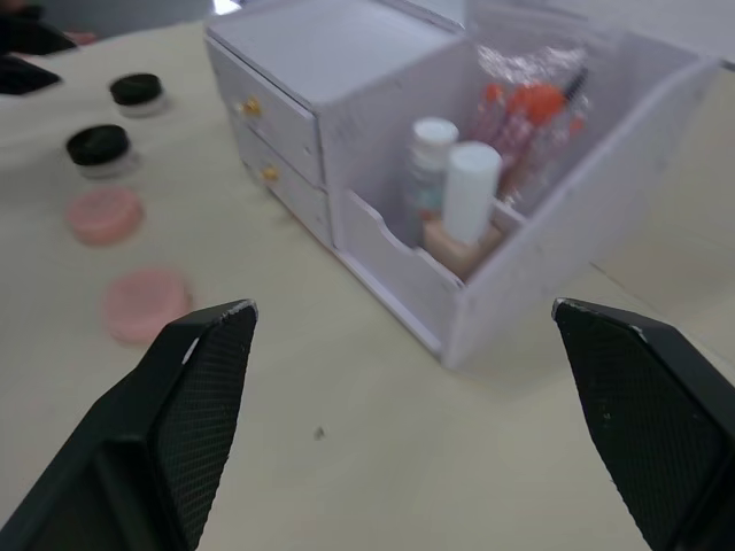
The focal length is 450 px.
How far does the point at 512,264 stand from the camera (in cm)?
22.5

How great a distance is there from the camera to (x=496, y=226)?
233 millimetres

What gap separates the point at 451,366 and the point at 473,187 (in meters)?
0.111

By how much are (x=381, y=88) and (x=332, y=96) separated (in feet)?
0.098

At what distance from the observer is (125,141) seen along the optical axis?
0.402 meters

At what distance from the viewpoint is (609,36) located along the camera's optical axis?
0.260 metres

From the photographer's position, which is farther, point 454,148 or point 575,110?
point 575,110

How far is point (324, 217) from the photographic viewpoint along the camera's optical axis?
301mm

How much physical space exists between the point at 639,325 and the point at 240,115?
321 mm

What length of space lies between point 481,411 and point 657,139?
177mm

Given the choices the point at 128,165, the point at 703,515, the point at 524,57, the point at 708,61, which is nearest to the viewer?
the point at 703,515

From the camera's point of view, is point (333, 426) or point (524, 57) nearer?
point (333, 426)

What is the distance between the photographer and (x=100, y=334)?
0.281 meters

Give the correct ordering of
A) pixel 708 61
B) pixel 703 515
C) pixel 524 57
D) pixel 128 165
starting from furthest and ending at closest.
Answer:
pixel 128 165
pixel 524 57
pixel 708 61
pixel 703 515

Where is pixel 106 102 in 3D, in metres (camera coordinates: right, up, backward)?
(-0.290, 0.187, -0.500)

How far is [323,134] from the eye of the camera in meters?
0.252

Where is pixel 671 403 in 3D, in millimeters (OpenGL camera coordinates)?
(44, -19, -65)

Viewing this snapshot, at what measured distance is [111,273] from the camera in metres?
0.319

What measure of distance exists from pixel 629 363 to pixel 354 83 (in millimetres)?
220

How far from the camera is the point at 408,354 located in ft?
0.897

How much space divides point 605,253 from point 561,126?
101 mm

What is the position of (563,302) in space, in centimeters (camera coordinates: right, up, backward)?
(4.4, -0.7, -10.1)

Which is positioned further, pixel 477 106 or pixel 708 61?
pixel 477 106
